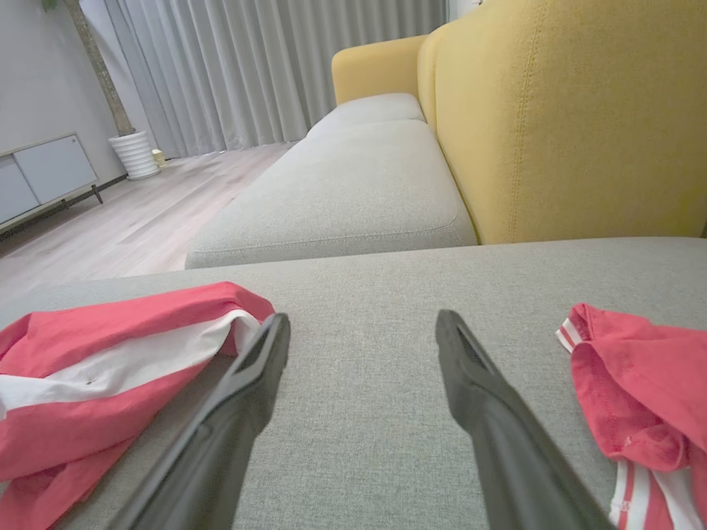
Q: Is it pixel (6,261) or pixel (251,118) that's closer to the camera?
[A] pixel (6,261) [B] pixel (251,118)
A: A
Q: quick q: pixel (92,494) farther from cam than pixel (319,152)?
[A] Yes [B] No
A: B
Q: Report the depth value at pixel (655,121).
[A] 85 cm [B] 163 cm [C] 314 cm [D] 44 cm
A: D
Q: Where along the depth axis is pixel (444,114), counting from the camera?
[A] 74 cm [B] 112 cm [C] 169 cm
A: B
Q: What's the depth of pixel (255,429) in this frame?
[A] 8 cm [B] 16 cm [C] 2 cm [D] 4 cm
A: A
